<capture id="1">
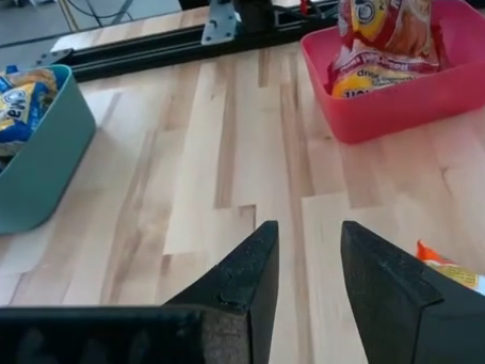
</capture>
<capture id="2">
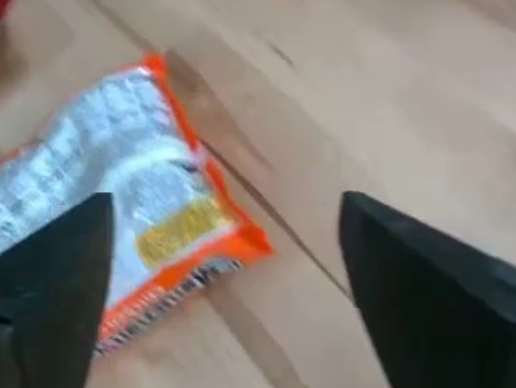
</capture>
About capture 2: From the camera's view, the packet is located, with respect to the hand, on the left.
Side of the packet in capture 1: right.
